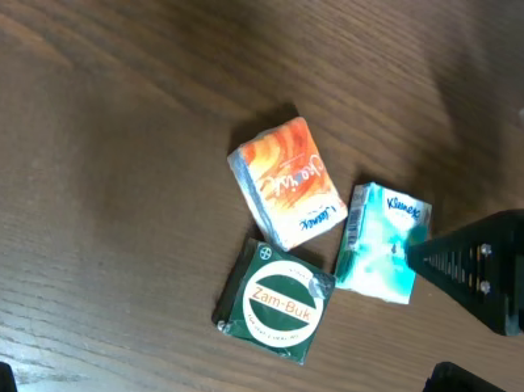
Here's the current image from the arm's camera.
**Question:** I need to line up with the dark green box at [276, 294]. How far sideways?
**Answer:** Right 0.038 metres.

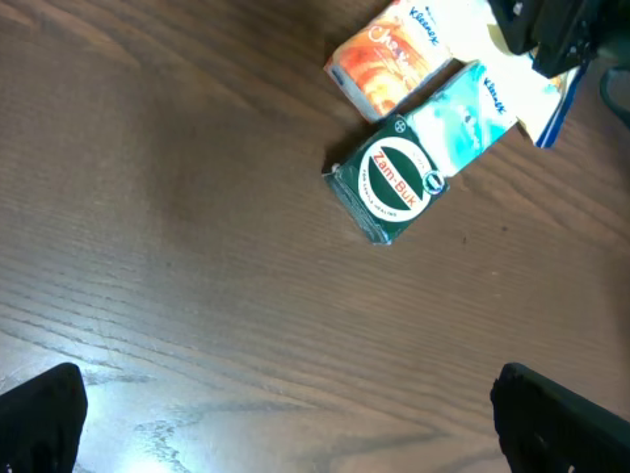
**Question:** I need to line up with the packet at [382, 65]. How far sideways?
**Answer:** Right 0.063 metres.

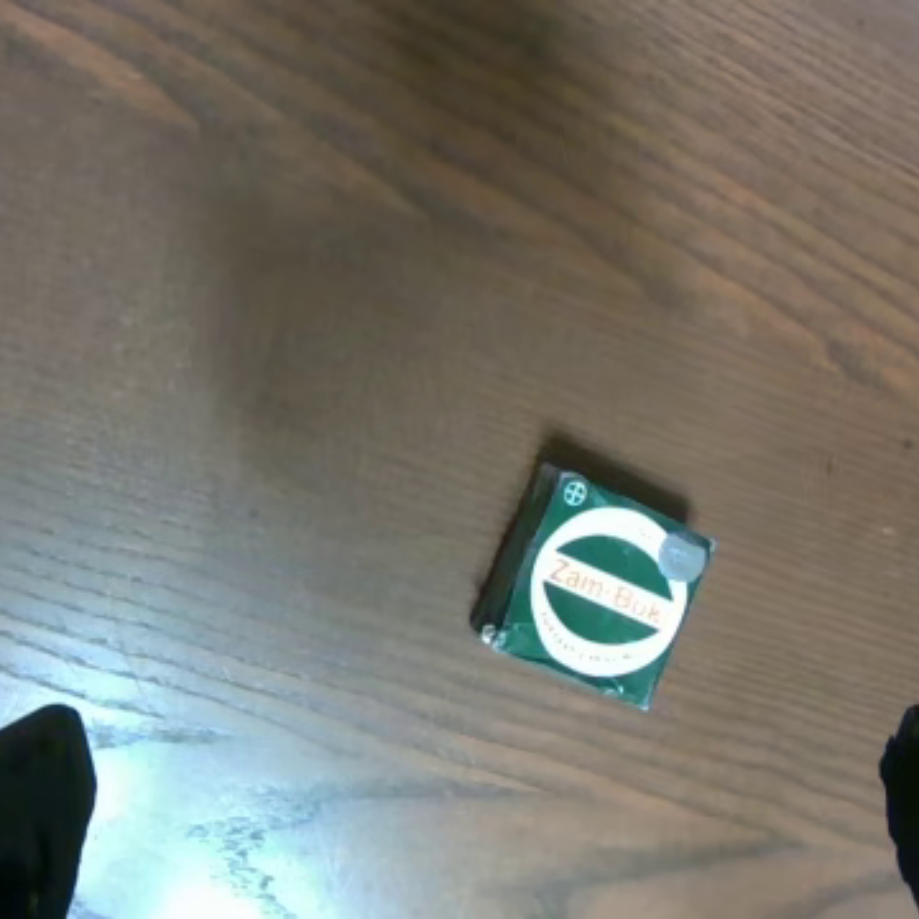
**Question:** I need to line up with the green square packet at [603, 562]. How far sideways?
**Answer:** Right 0.040 metres.

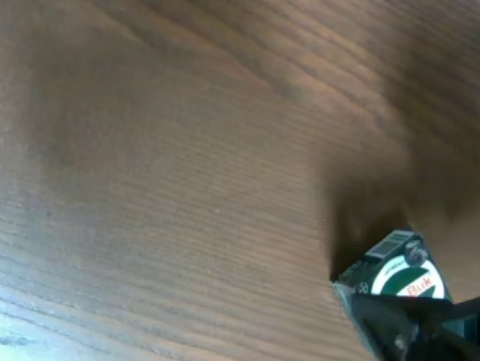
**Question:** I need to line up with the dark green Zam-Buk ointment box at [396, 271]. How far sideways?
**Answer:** Right 0.135 metres.

